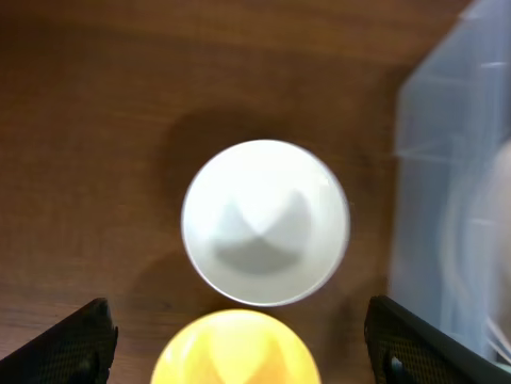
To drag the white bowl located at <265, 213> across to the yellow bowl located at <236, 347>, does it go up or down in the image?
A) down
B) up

A

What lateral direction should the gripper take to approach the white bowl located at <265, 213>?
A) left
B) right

B

